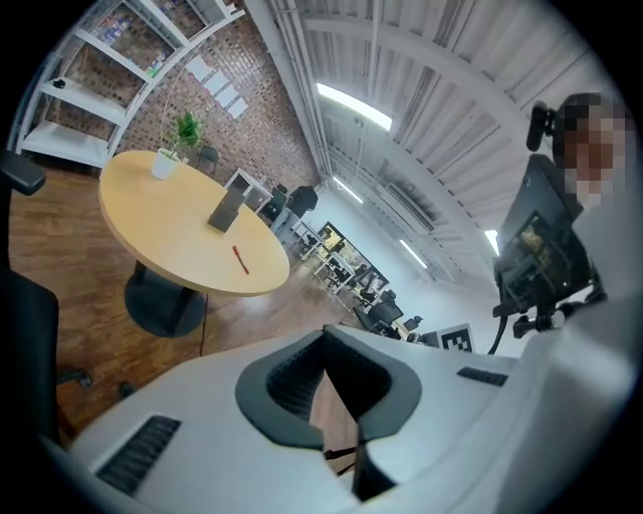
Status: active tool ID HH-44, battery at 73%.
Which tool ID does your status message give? Tool ID HH-44
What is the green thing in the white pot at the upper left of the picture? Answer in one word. Plant
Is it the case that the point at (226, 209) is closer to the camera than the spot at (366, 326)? yes
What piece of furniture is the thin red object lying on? The thin red object is lying on the oval wooden-topped table.
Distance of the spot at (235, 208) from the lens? 0.56 meters
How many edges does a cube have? A cube has twelve edges.
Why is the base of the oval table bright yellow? The base of the oval table is actually black, not bright yellow.
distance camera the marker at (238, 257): 0.50 meters
